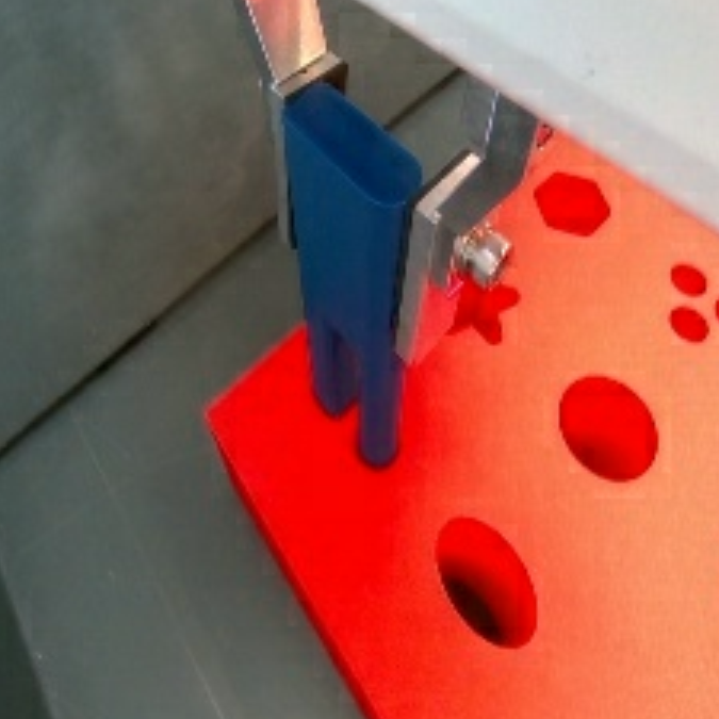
1. Q: distance between the surface at x=119, y=599 and the surface at x=445, y=314?
approx. 18.0 cm
2. Q: distance between the surface at x=490, y=75 and the surface at x=1, y=324?
approx. 26.7 cm
3. Q: distance between the surface at x=570, y=663 and the surface at x=23, y=286?
approx. 27.8 cm
4. Checking: how far is the surface at x=445, y=314 from my camera right now?
approx. 13.2 cm
